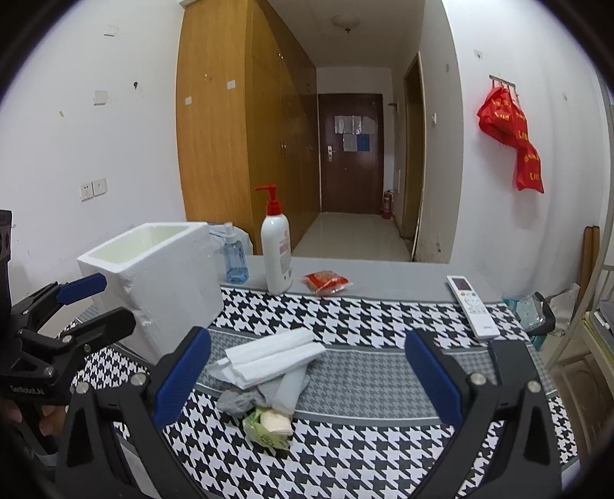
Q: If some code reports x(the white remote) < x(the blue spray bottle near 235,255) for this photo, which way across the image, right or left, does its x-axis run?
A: Left
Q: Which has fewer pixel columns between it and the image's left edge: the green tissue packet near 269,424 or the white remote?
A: The green tissue packet
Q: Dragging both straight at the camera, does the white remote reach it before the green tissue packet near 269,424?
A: No
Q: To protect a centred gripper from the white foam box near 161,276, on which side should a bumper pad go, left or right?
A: Left
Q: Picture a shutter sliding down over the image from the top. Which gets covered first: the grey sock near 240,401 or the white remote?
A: The white remote
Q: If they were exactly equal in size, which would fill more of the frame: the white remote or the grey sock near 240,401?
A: The grey sock
